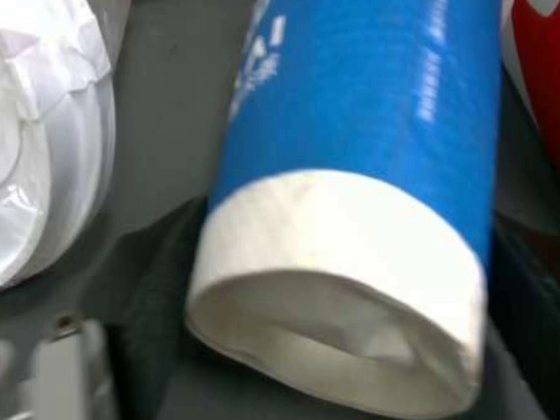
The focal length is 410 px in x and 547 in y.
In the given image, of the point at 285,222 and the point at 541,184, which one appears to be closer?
the point at 285,222

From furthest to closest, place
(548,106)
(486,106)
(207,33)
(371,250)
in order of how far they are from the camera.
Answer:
(207,33) → (548,106) → (486,106) → (371,250)

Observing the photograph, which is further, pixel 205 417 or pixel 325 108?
pixel 205 417

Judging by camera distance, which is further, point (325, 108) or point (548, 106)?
point (548, 106)

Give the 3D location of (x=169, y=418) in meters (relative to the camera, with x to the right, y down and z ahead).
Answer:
(-0.028, 0.040, 0.104)

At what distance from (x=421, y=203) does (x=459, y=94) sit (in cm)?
2.4

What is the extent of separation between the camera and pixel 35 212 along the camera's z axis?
0.103 meters

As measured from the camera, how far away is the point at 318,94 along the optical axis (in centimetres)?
8.0

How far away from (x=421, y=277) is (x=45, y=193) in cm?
8.9

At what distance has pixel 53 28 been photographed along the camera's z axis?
0.096m

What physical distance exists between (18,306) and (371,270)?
0.346 ft

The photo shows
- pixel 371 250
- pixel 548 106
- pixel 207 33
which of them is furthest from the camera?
pixel 207 33

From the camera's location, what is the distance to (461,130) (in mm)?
81

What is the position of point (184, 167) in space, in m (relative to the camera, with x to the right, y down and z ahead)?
(-0.036, -0.012, 0.156)

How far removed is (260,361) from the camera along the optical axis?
0.100 metres

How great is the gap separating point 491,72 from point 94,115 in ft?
0.330

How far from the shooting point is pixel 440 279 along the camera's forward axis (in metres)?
0.071

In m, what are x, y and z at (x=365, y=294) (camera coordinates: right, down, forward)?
(0.015, 0.011, 0.070)

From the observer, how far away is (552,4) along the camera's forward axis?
0.445ft

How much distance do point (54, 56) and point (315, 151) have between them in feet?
0.215

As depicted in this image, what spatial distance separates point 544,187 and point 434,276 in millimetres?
104

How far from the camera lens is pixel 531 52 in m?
0.149

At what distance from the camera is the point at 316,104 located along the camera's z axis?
0.080m
